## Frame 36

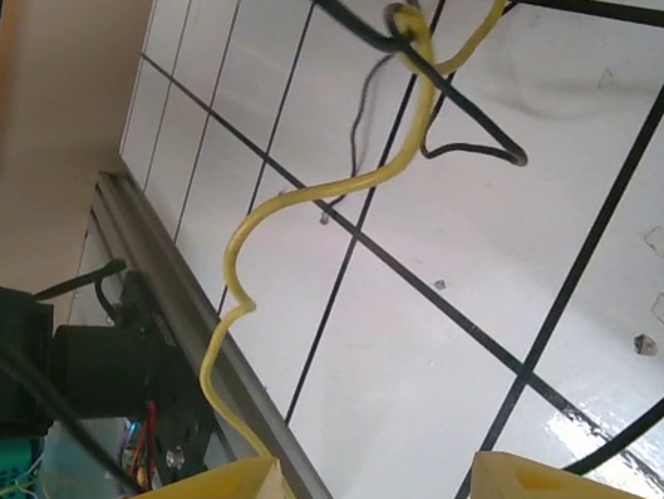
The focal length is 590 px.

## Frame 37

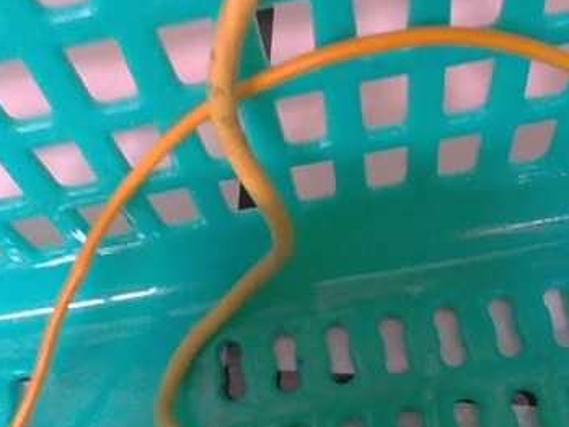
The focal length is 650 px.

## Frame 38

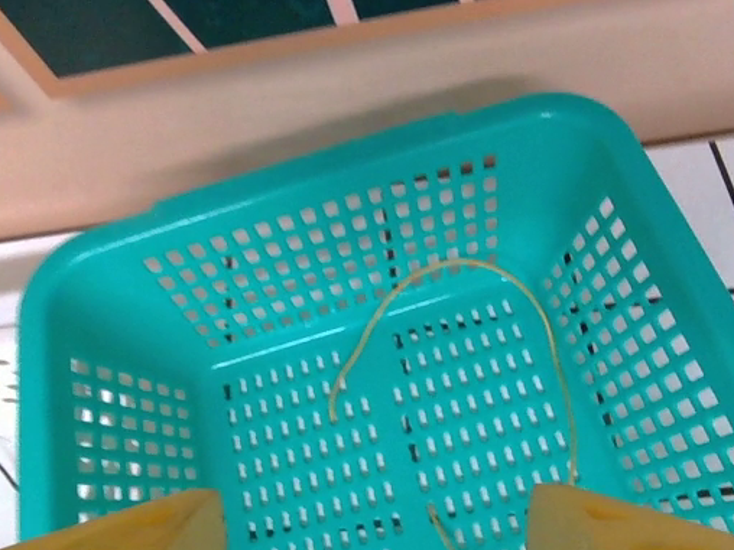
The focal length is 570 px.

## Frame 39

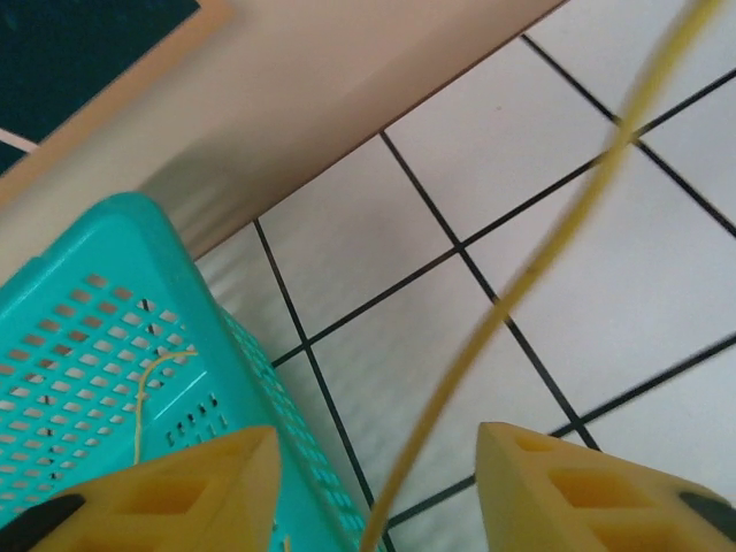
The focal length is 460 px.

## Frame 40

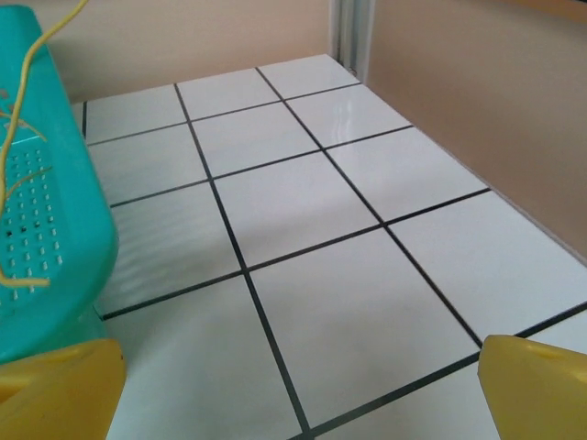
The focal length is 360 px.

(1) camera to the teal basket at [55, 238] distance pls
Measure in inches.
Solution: 9.8
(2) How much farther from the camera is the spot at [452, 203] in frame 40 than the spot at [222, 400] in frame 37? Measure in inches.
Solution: 6.2
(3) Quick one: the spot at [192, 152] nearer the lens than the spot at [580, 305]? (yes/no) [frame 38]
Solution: no
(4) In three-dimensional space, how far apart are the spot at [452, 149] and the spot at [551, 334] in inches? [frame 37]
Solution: 1.3
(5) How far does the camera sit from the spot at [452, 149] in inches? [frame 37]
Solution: 3.9
